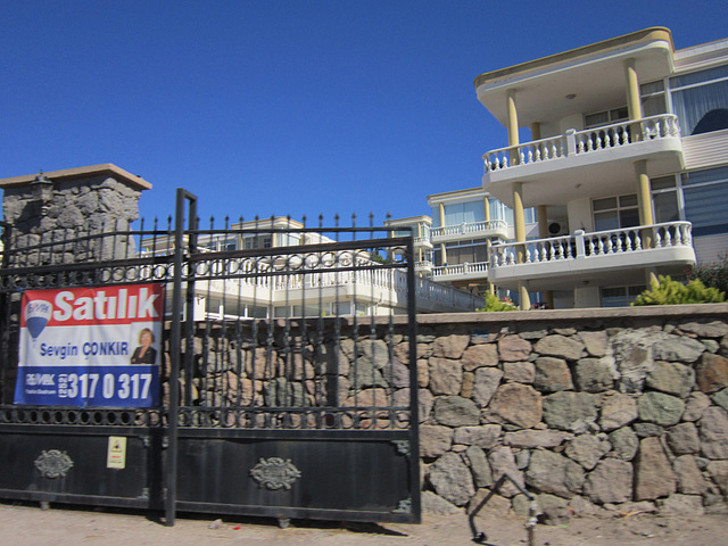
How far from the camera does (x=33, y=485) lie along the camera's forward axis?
5.71m

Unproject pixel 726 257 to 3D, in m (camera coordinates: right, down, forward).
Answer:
(9.54, -0.40, 13.84)

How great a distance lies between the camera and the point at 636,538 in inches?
172

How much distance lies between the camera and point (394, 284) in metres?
13.9

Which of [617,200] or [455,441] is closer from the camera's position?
[455,441]

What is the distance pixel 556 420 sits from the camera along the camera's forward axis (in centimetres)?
505

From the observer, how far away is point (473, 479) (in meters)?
5.14

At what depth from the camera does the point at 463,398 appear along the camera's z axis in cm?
535

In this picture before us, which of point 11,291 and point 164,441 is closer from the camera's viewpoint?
point 164,441

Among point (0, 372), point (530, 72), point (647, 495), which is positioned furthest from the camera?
point (530, 72)

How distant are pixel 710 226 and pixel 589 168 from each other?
12.1ft

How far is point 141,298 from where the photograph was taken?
18.8 feet

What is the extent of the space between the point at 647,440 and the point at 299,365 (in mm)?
3491

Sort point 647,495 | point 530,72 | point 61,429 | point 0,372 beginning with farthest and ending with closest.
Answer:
point 530,72 → point 0,372 → point 61,429 → point 647,495

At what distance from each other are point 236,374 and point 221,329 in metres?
0.56

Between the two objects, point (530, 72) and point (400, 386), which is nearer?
point (400, 386)

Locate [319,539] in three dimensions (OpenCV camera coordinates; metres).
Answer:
(-0.40, 2.35, 4.63)

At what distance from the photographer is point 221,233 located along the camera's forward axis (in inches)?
219

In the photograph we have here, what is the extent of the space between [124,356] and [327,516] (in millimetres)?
2785

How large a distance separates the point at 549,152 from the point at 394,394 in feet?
48.7

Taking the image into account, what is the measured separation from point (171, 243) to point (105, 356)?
1575 mm

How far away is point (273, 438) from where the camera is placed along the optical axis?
502 cm

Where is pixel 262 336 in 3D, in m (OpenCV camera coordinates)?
(-1.15, 0.72, 5.96)
